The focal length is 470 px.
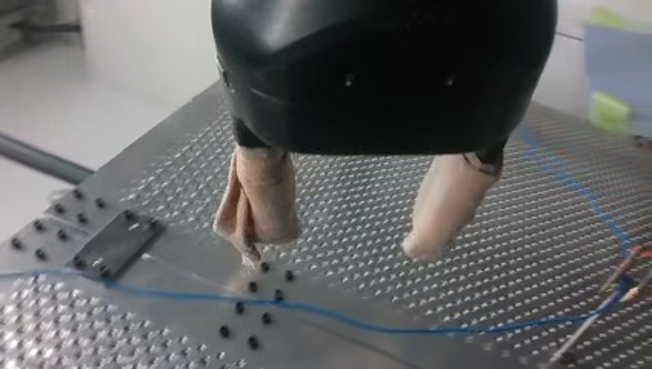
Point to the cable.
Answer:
[308, 308]

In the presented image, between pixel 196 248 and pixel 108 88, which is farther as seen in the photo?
pixel 108 88

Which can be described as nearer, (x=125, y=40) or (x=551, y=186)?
(x=551, y=186)

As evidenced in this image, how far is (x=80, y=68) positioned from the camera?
6.628ft

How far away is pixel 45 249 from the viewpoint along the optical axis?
490 mm

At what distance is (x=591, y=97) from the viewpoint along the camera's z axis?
102.1cm

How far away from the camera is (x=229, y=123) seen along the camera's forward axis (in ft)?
2.39

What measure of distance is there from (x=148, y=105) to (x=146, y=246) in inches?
61.53

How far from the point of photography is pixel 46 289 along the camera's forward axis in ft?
1.50

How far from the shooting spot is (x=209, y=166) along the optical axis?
64.2cm

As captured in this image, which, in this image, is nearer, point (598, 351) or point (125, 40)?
point (598, 351)

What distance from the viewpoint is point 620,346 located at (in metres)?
0.53

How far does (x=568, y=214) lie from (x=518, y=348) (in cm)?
29.2

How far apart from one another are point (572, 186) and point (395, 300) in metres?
0.43

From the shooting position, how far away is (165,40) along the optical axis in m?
1.74

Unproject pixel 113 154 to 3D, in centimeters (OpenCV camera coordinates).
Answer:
(-76.7, -15.7, 164.9)

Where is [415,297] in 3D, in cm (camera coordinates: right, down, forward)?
(9.7, 11.3, 53.4)

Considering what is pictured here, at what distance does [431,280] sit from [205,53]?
1443mm
